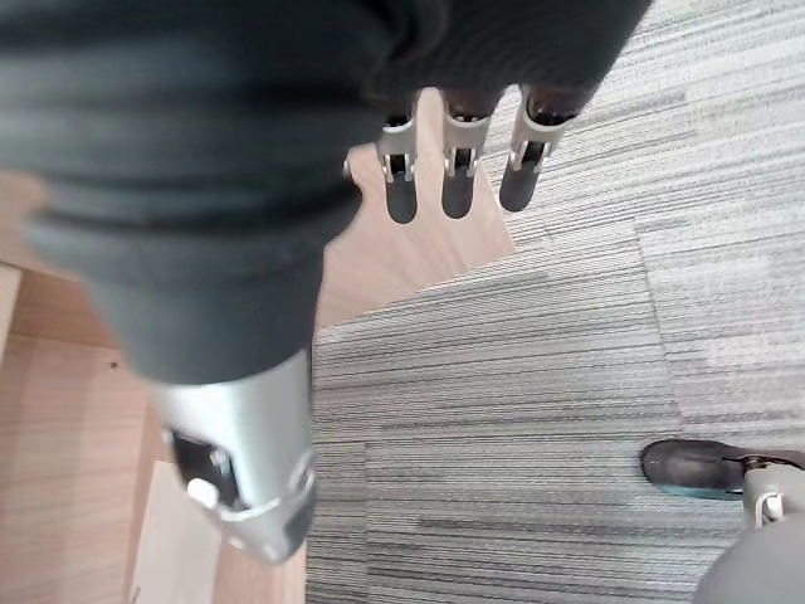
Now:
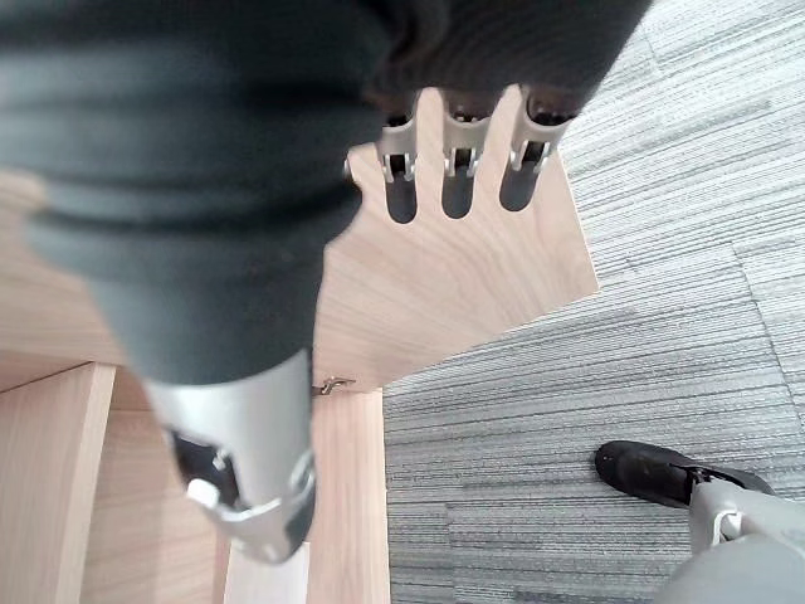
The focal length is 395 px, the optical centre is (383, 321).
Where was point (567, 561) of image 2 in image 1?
[466, 492]
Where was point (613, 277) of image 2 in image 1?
[532, 243]
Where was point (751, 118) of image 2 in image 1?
[667, 108]
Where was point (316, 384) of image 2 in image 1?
hidden
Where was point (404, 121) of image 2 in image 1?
on the gripper
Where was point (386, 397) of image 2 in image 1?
[317, 345]
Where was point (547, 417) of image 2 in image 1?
[462, 366]
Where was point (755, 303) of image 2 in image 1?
[645, 273]
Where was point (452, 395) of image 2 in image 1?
[379, 345]
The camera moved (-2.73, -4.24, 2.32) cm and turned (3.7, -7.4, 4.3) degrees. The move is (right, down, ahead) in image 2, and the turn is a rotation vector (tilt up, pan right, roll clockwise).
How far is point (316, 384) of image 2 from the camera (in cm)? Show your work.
Same point in image 1: hidden, so can't triangulate
Estimated depth: about 63.9 cm
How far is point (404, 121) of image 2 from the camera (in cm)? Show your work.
Same point in image 1: it moves with the camera, so can't triangulate
Estimated depth: about 13.1 cm
